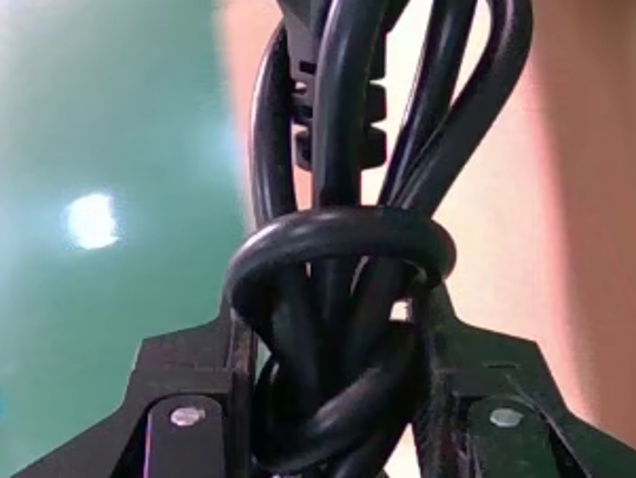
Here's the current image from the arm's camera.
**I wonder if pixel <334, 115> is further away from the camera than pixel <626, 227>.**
no

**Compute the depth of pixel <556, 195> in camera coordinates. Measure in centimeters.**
32.7 cm

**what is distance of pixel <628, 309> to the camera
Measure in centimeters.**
33.3 cm

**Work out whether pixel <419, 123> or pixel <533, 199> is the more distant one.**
pixel <533, 199>

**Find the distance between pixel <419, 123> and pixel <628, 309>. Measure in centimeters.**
21.1 cm

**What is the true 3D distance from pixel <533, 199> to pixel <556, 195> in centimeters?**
0.8 cm

